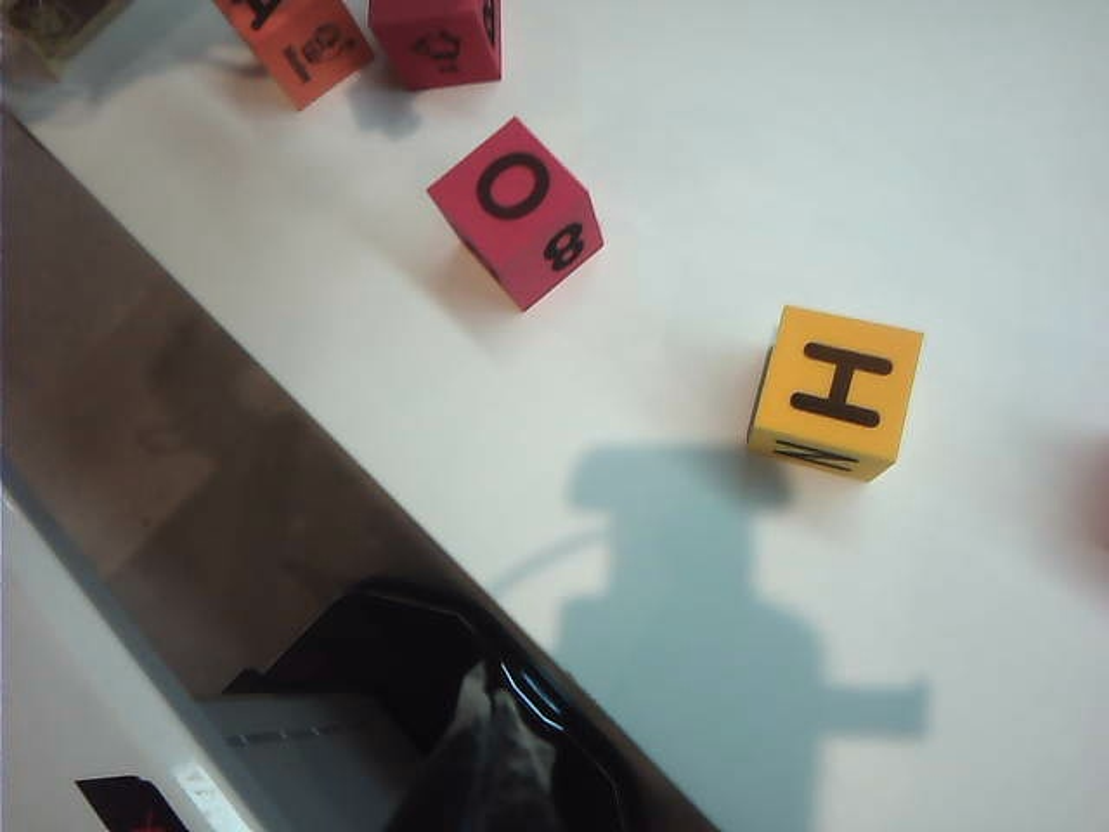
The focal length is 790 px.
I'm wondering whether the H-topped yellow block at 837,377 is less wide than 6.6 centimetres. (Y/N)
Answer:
Y
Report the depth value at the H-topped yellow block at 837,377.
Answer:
roughly 28.3 centimetres
